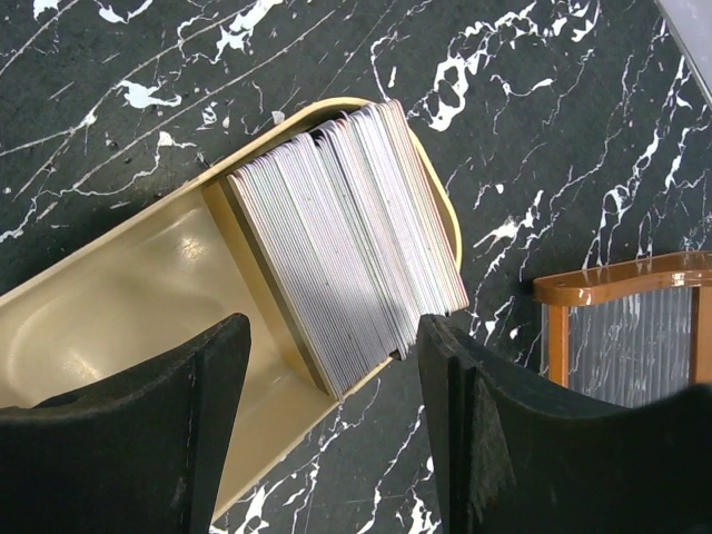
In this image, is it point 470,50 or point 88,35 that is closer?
point 88,35

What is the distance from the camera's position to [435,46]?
229 mm

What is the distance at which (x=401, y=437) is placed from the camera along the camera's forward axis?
0.24 metres

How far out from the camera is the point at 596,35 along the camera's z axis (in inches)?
11.15

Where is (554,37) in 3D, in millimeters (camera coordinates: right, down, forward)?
(122, -144, 267)

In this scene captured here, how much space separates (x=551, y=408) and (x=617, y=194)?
299 mm

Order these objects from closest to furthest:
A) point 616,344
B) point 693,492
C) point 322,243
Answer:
point 693,492, point 322,243, point 616,344

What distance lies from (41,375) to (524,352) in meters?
0.26

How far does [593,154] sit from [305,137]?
23.5 cm

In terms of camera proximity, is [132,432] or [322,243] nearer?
[132,432]

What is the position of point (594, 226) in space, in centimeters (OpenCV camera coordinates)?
(16.4, -3.1, 30.0)

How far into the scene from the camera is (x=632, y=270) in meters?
0.28

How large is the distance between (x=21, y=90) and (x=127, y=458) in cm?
15.3

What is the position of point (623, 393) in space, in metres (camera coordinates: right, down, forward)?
(0.204, 0.093, 0.331)

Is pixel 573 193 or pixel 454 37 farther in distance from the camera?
pixel 573 193

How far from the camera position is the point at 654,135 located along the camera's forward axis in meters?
0.32

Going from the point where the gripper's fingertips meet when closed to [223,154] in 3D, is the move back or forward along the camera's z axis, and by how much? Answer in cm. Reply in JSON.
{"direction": "forward", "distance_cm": 3.6}

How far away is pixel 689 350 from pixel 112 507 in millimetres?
418

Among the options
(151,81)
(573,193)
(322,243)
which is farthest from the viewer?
(573,193)

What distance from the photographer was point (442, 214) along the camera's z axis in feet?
0.60

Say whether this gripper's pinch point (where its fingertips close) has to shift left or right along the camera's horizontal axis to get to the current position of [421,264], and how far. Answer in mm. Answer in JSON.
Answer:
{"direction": "right", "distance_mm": 32}

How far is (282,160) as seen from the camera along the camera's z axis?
0.14 m

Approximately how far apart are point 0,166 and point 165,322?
0.08 m

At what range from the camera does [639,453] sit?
0.143ft

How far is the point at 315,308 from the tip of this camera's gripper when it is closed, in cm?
0.7

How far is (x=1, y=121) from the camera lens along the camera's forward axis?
0.15 m

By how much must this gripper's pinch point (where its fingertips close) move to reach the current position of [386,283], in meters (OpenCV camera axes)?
(0.019, -0.012, 0.009)
